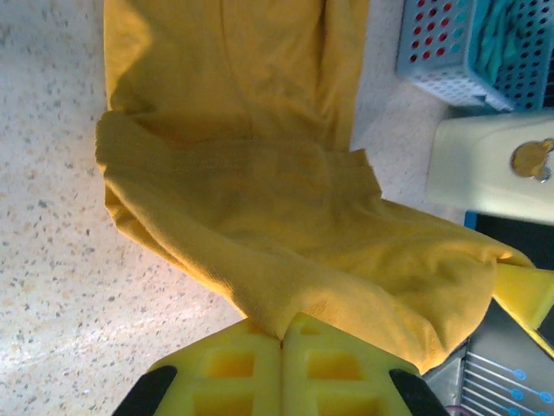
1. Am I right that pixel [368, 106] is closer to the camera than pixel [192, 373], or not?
No.
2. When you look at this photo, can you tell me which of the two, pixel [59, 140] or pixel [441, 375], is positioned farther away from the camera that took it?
Pixel [441, 375].
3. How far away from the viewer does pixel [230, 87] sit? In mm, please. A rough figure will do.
241 millimetres.
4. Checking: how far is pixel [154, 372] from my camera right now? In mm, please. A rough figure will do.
61 millimetres.
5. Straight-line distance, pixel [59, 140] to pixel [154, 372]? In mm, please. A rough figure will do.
181 millimetres.
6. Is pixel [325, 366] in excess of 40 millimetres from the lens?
Yes.
